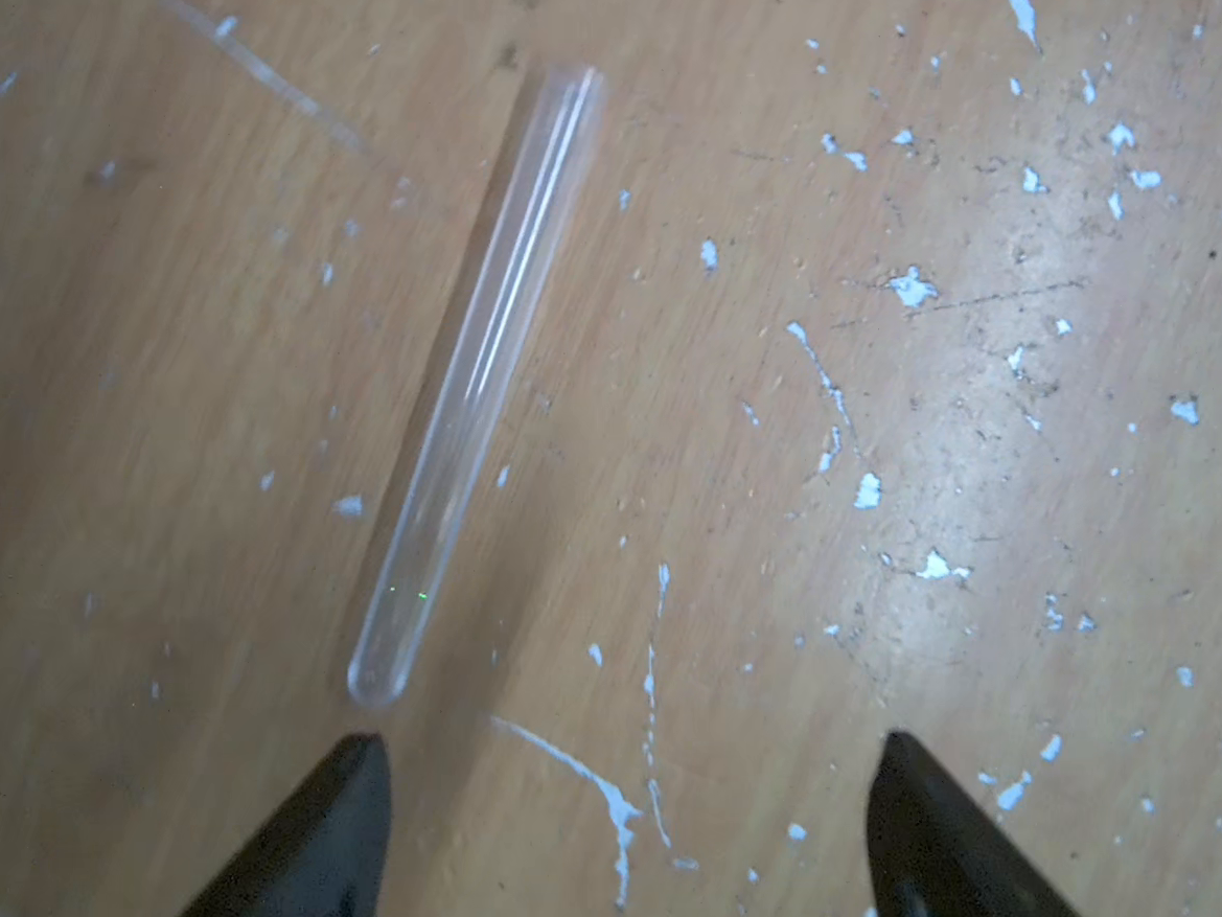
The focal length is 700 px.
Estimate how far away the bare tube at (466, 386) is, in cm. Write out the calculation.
Real size ≈ 15.7 cm
Edges: (360, 703), (575, 66)
Apparent size = sqrt((575 - 360)^2 + (703 - 66)^2) = 672 px
Depth = focal length * real size / apparent size = 700 * 15.7 / 672 = 16.4 cm
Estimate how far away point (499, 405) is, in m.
0.17
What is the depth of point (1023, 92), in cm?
18.2
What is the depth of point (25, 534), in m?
0.17
